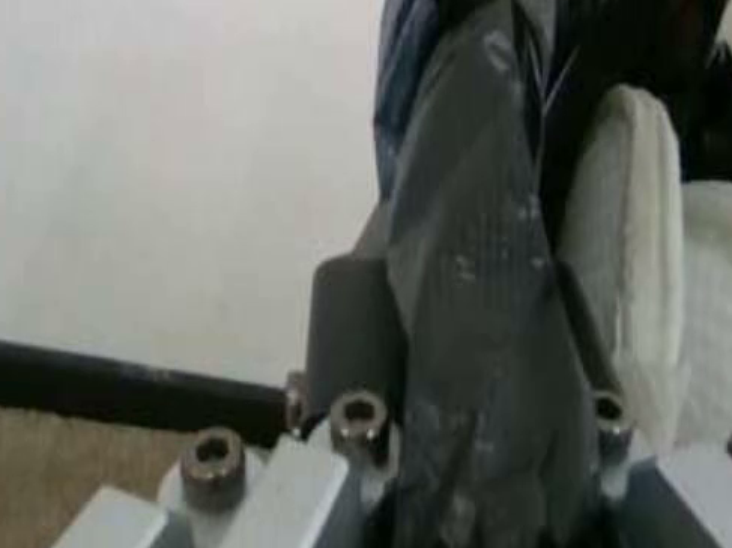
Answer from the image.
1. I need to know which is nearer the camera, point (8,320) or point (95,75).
Point (95,75)
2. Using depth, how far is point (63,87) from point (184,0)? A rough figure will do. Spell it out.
Eight centimetres
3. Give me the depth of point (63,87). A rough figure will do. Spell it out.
Forty centimetres
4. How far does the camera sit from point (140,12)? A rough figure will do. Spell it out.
Thirty-seven centimetres
